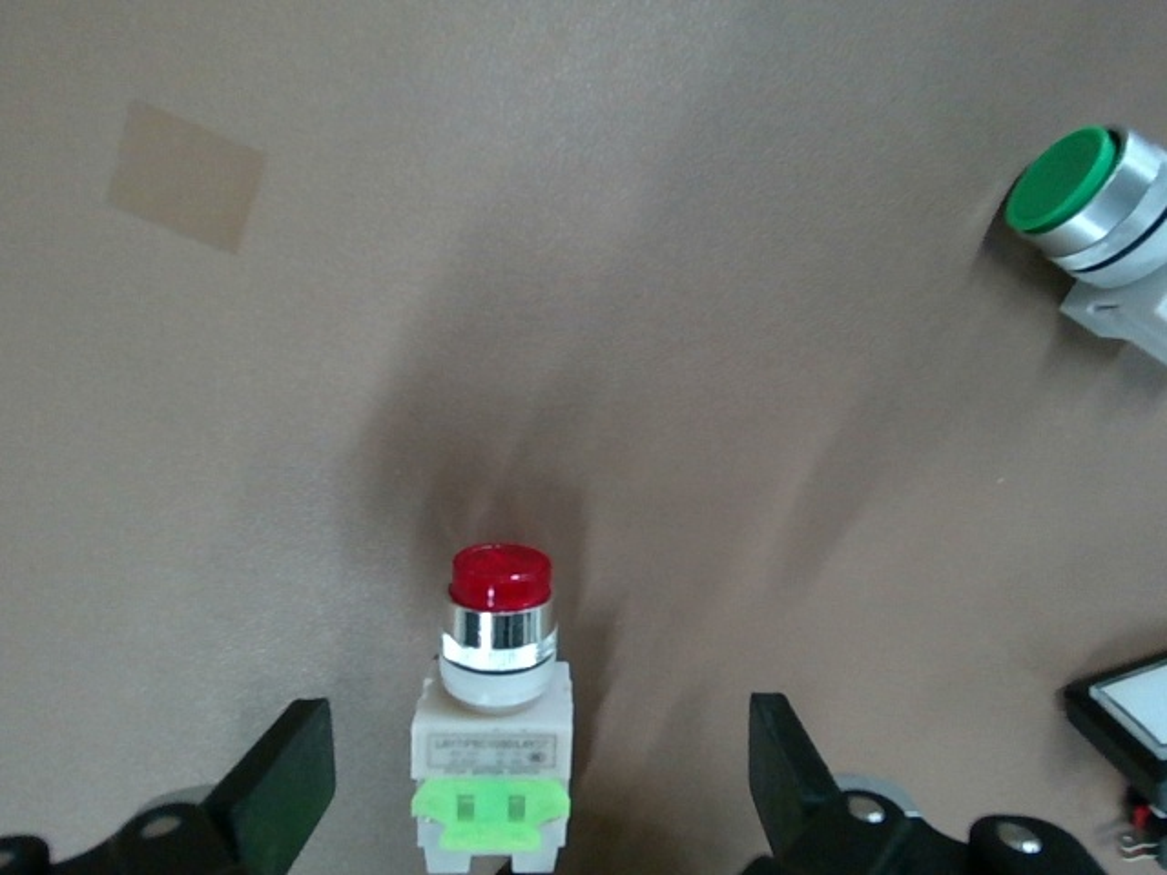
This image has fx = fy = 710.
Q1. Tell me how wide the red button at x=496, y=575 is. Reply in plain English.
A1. The real-world width of the red button at x=496, y=575 is close to 22 millimeters.

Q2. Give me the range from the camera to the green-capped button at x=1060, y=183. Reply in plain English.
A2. As far as I can tell, the green-capped button at x=1060, y=183 is 153 millimeters from the camera.

